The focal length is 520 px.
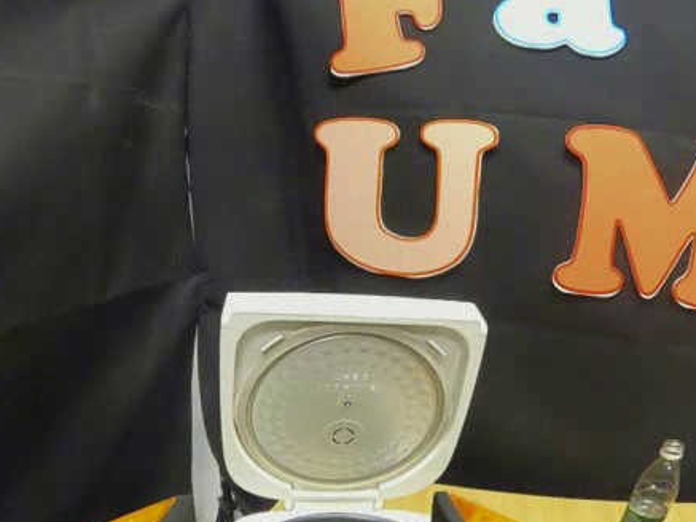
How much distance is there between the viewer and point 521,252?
82.0 centimetres

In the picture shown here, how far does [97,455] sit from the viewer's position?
0.815m

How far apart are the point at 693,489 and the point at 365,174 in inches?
36.32

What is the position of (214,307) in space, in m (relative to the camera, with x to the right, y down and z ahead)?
(-0.304, 0.120, 1.126)

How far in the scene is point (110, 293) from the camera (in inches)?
33.21

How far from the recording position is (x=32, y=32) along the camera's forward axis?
0.621 m

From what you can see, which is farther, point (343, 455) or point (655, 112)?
point (655, 112)

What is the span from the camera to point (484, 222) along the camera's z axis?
33.23 inches

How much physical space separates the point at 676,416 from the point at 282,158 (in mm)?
945

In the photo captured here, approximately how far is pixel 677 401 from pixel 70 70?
1.213 metres

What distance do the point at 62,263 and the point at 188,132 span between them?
505mm

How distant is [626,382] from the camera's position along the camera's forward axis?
2.457 feet

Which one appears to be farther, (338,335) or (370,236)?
(370,236)

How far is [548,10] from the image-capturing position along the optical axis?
2.554ft

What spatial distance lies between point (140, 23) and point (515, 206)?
0.854 metres

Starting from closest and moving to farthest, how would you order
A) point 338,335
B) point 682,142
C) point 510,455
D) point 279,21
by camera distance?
point 338,335
point 682,142
point 510,455
point 279,21

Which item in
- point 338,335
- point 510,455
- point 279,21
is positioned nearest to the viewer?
point 338,335

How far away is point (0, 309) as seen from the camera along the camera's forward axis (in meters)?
0.593

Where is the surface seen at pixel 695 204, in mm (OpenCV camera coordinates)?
(569, -116, 691)

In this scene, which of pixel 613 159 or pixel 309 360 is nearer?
pixel 309 360

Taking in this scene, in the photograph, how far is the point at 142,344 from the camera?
3.117 feet

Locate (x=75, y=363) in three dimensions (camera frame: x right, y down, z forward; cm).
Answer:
(-45.8, 19.1, 75.5)

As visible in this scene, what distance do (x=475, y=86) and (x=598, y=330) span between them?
51.9 cm
